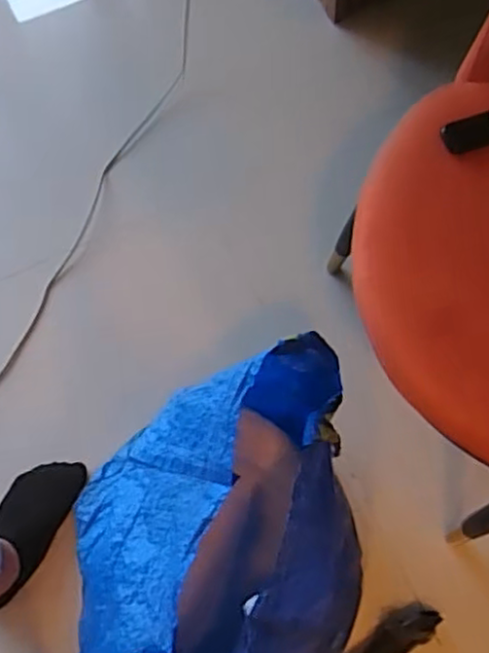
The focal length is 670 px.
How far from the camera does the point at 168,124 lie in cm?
121.7

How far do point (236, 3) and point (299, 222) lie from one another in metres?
0.522

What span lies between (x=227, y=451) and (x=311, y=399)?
0.162 m

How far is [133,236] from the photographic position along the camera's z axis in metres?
1.191

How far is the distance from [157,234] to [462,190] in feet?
2.069

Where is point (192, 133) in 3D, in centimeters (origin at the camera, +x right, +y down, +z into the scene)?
(-9.5, -35.8, 124.3)

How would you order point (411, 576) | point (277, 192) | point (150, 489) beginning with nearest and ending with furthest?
point (150, 489)
point (411, 576)
point (277, 192)

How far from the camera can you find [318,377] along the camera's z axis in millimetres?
855

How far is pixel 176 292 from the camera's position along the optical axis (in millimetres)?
1191

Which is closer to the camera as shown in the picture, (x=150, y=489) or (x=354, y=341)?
(x=150, y=489)

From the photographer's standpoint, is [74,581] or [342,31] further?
[342,31]

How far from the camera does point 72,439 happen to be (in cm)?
106.5

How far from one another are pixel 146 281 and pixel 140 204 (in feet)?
0.455

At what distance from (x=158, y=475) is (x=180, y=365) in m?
0.306

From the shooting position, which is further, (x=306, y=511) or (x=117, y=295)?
(x=117, y=295)

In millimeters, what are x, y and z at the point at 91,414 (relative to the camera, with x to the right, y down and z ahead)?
(-242, 139, 1090)

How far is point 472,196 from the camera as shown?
2.317 feet

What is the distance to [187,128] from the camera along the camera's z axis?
1.239 m

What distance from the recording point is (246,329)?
3.719 ft

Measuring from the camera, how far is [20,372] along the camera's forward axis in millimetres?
1116

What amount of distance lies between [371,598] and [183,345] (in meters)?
0.489

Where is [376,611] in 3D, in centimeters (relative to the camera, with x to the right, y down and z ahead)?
(19.0, 40.7, 96.0)

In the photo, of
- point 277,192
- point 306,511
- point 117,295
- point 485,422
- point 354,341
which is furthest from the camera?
point 277,192
